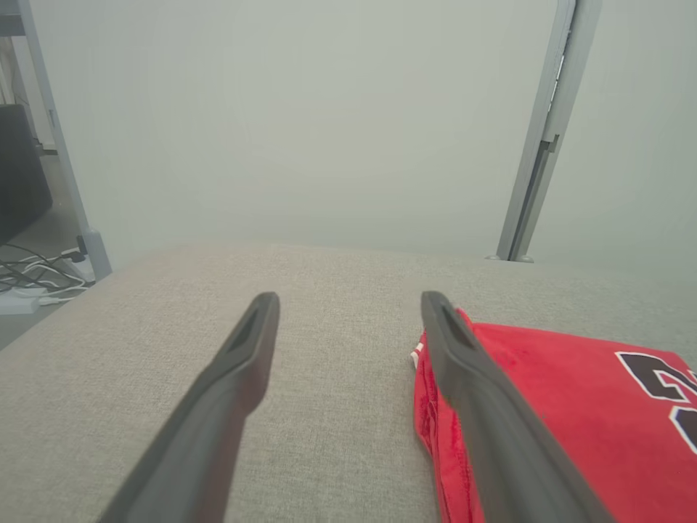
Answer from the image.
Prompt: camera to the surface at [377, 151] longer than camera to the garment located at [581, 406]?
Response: yes

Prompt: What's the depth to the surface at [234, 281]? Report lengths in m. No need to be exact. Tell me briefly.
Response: About 0.39 metres.

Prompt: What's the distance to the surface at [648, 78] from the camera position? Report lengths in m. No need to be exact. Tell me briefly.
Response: Estimated at 0.62 metres.

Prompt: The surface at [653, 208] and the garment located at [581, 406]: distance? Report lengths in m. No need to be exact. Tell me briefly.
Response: Around 0.74 metres.

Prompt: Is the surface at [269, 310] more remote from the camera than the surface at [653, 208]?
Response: no

